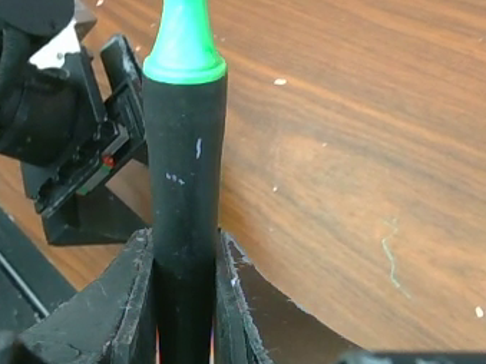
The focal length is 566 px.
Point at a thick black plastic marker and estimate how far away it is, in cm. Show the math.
Location: (184, 181)
Edge pixels: (149, 156), (221, 156)
Size in the image = 221 - 149 = 72 px
True size ~ 1.4 cm
Distance from the camera = focal length * true size / size in the image = 566 * 1.4 / 72 = 11.0 cm
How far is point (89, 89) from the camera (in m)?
0.33
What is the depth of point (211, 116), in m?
0.10
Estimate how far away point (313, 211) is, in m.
0.39
